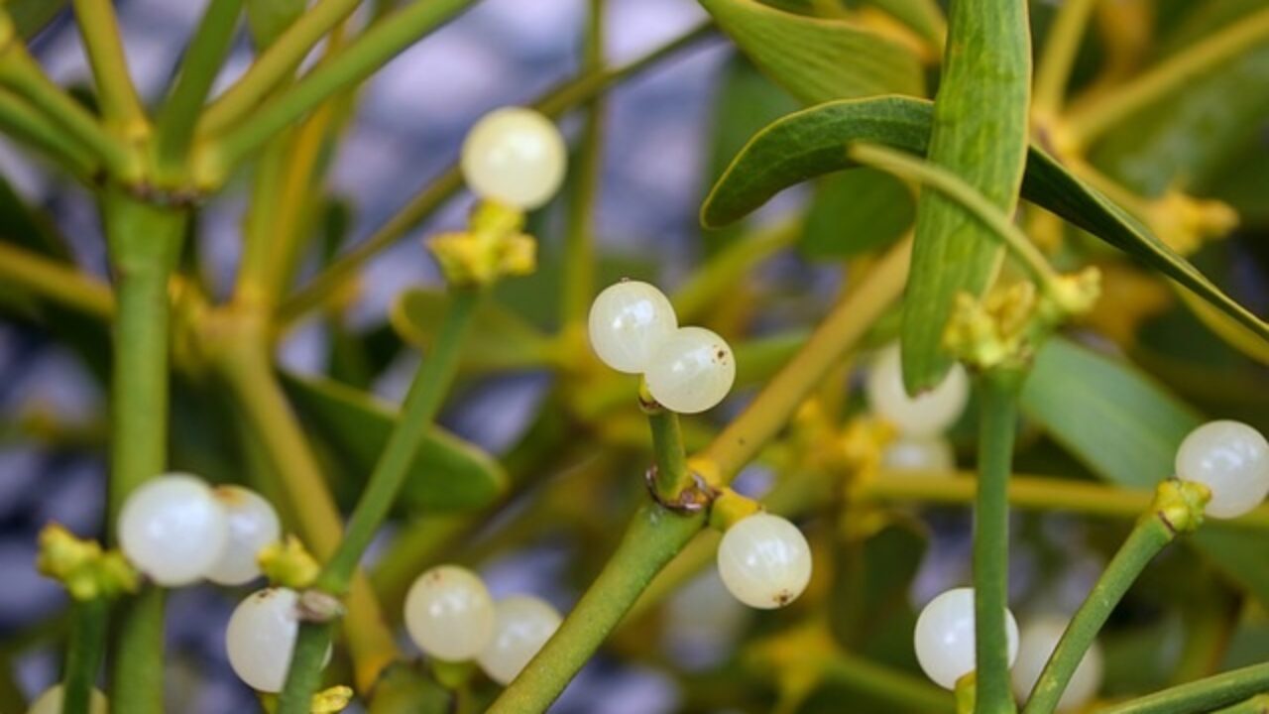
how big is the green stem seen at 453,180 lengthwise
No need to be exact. about 2 inches
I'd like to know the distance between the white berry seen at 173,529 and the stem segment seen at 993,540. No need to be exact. about 2 inches
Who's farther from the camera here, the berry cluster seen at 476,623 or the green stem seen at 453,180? the green stem
